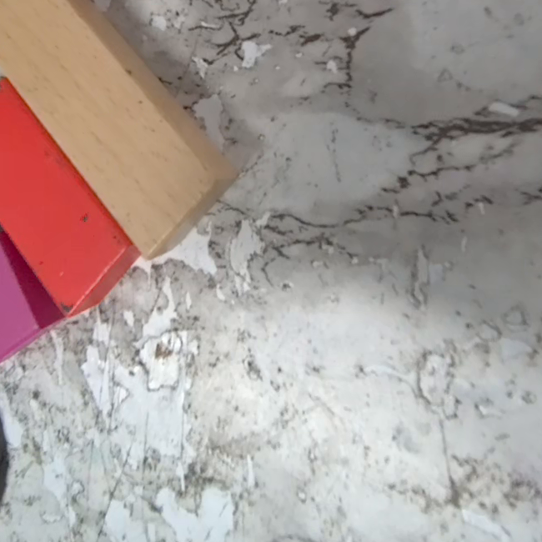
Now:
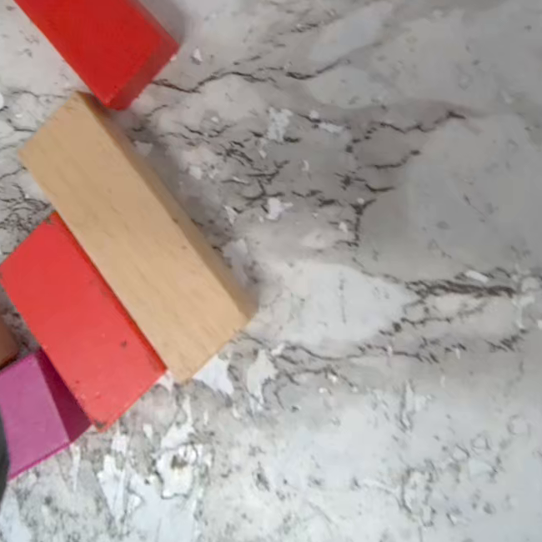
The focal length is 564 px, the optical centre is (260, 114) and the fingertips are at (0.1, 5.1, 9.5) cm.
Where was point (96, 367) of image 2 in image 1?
[57, 245]
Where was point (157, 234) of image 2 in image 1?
[110, 90]
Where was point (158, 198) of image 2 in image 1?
[112, 51]
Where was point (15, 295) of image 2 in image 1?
out of view
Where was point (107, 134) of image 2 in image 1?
out of view
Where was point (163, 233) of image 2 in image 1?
[117, 88]
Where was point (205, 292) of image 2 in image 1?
[165, 150]
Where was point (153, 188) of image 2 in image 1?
[106, 40]
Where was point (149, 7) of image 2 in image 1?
out of view
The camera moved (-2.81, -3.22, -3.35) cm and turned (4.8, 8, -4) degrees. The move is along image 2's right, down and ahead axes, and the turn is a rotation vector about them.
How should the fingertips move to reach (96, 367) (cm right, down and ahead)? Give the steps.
Same point in image 1: (57, 245)
Lens distortion: small
Without the rotation = (57, 245) rotated by (-4.8, -8, 4) degrees = (-55, 288)
Shift in x = -55 − 96 = -151 px
Pixels from centre = -55 − 260 = -315 px
Depth = (focal length × move right − pixels from centre × move ahead) / shift = (564 × (-2.81) − (-315) × (-3.35)) / (-151) = (-1584.84 − 1055.25) / (-151) = -2640.09 / (-151) = 17.5 cm
Right of the camera ≈ -5.1 cm
Down from the camera ≈ 7.3 cm
From the fingertips = (right, down, depth) − fingertips = (-5.1, 7.3, 17.5) − (0.1, 5.1, 9.5) = (-5.2, 2.2, 8.0) cm
Between the fingers? no
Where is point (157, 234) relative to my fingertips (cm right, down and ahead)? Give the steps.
Same point in image 1: (110, 90)
Lens distortion: small
Without the rotation = (110, 90) rotated by (-4.8, -8, 4) degrees = (23, 124)
Shift in x = 23 − 157 = -134 px
Pixels from centre = 23 − 260 = -237 px
Depth = (focal length × move right − pixels from centre × move ahead) / shift = (564 × (-2.81) − (-237) × (-3.35)) / (-134) = (-1584.84 − 793.95) / (-134) = -2378.79 / (-134) = 17.8 cm
Right of the camera ≈ -3.3 cm
Down from the camera ≈ 3.5 cm
From the fingertips = (right, down, depth) − fingertips = (-3.3, 3.5, 17.8) − (0.1, 5.1, 9.5) = (-3.4, -1.6, 8.3) cm
Between the fingers? no
